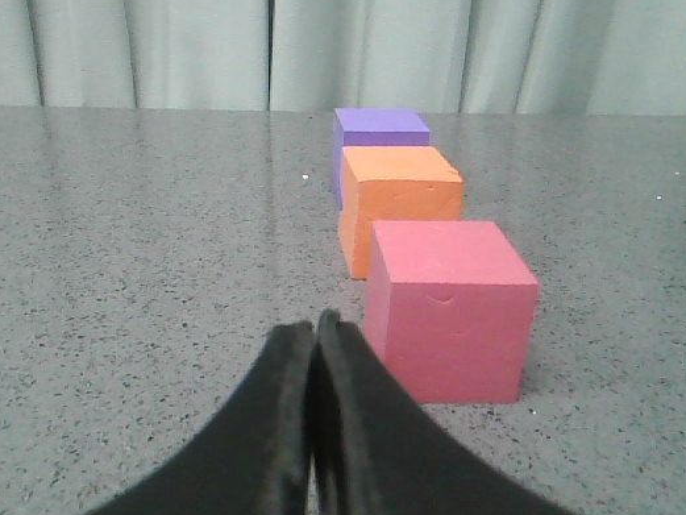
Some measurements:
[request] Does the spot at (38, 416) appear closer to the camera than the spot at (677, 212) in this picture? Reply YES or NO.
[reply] YES
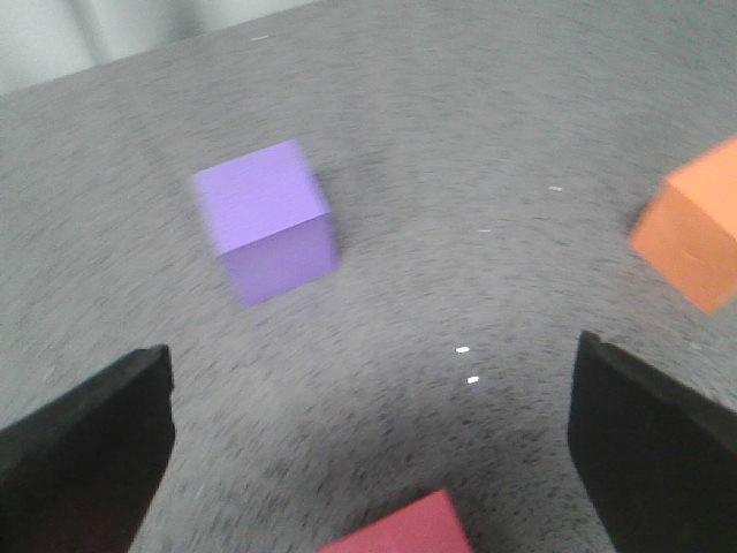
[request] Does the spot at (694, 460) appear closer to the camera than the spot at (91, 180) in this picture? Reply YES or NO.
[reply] YES
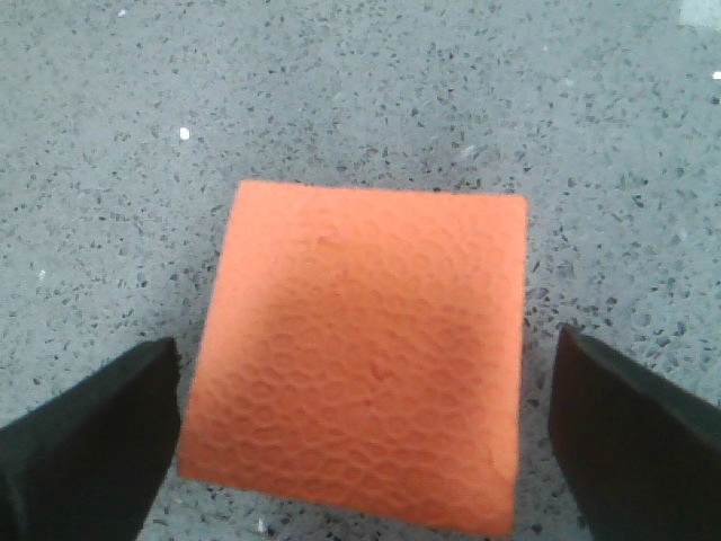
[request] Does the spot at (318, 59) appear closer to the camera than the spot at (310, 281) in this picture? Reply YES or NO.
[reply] NO
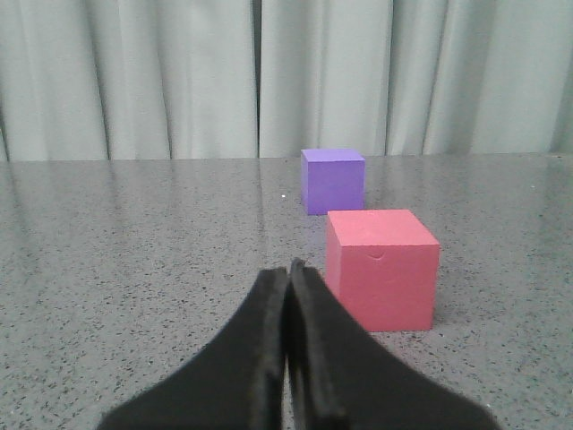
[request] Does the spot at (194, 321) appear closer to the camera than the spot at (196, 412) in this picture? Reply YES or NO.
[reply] NO
